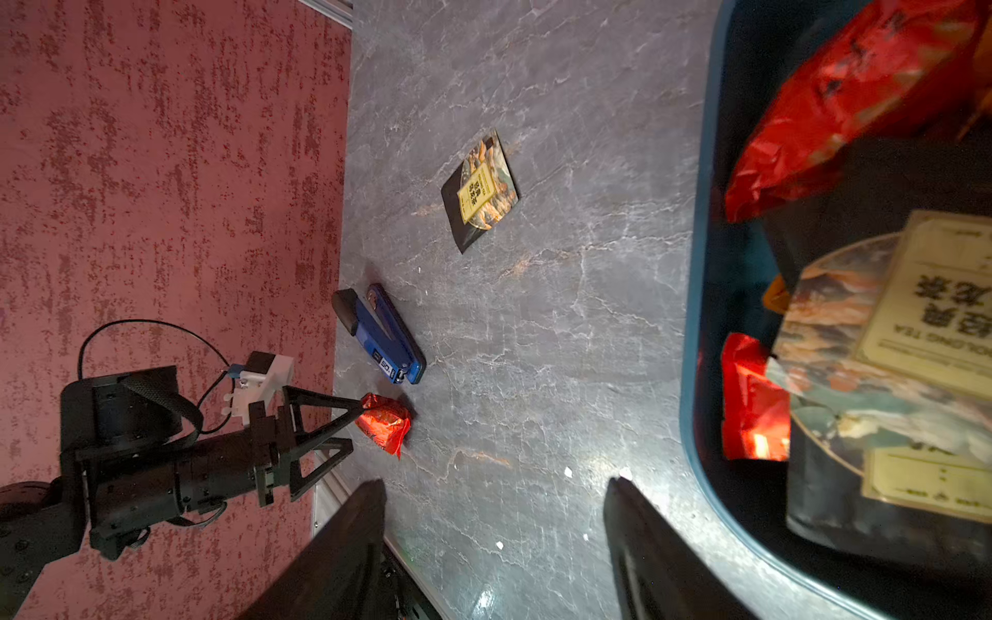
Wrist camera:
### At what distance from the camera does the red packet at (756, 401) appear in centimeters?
15.3 cm

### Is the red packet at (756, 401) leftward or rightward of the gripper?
right

